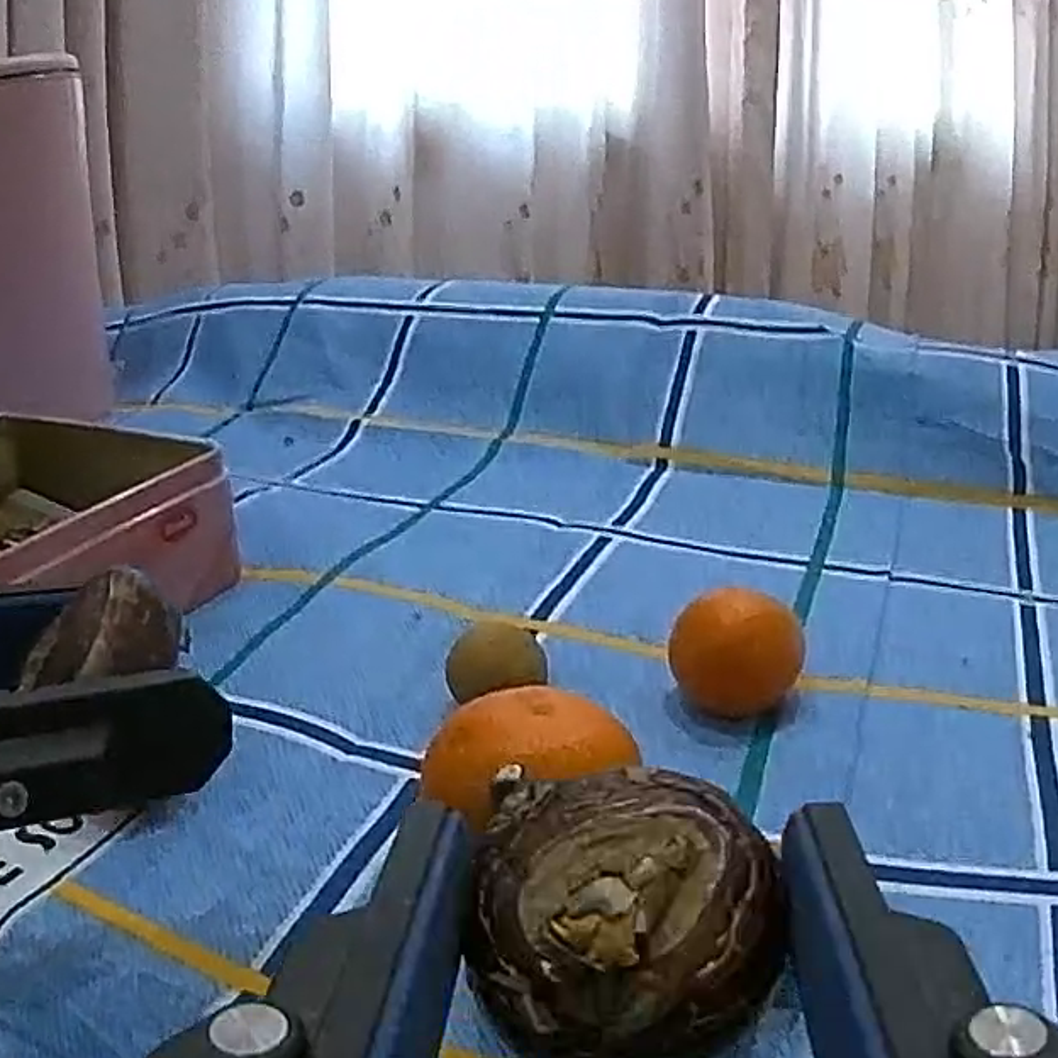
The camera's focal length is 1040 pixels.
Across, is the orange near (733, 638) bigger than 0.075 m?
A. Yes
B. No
B
